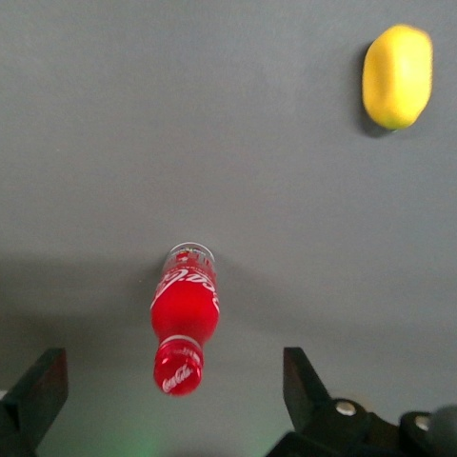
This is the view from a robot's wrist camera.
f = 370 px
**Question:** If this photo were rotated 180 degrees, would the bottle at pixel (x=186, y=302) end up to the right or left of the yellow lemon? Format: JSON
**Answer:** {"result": "right"}

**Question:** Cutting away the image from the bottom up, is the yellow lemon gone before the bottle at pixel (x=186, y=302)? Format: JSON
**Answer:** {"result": "no"}

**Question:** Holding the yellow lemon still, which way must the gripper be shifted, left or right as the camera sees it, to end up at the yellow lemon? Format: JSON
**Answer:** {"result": "right"}

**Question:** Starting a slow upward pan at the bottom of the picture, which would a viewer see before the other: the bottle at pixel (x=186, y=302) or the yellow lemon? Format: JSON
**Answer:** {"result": "the bottle"}

